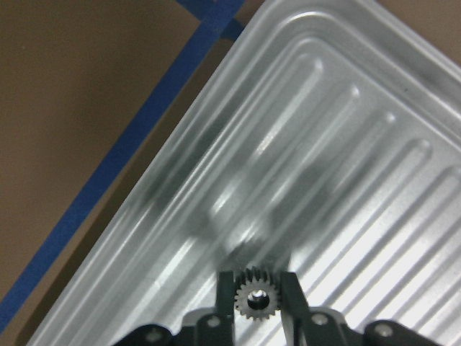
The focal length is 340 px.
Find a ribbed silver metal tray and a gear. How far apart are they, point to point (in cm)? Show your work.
Ribbed silver metal tray: at (311, 161), depth ≈ 14.8 cm
Gear: at (256, 293), depth ≈ 15.5 cm
Difference across the image ≈ 6.5 cm
Depth difference = 15.5 - 14.8 = 0.7 cm
Straight-line distance = √(difference across the image² + depth difference²) = √(6.5² + 0.7²) = 6.5 cm
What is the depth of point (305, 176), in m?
0.149
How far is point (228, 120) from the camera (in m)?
0.147
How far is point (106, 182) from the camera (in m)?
0.159
